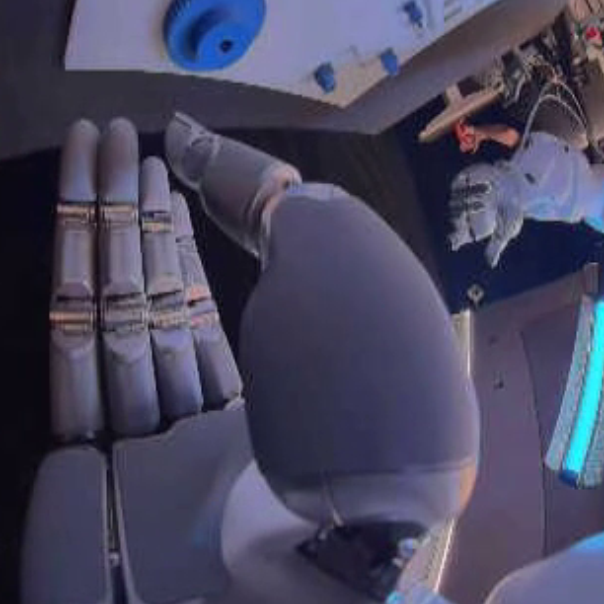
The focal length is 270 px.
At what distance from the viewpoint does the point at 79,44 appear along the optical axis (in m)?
0.07

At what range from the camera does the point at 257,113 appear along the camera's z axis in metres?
0.27

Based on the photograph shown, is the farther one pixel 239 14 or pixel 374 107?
pixel 374 107

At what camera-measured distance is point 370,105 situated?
1.450 feet

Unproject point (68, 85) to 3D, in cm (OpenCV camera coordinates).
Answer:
(-13.5, -10.1, 9.3)

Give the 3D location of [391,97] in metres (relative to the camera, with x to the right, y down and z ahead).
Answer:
(0.195, -0.316, 0.462)

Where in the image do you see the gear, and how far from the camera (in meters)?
(216,16), 0.097 meters

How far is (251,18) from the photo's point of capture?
0.361 ft

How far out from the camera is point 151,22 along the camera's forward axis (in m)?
0.09

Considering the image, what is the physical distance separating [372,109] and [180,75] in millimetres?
443

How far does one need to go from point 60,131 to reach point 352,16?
0.798ft

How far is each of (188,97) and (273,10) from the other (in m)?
0.09

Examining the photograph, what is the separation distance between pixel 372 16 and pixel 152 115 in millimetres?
208

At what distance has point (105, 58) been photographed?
93mm

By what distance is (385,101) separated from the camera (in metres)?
0.46

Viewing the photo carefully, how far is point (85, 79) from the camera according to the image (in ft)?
0.33

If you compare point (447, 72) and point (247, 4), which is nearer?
point (247, 4)

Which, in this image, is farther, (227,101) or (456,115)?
(456,115)
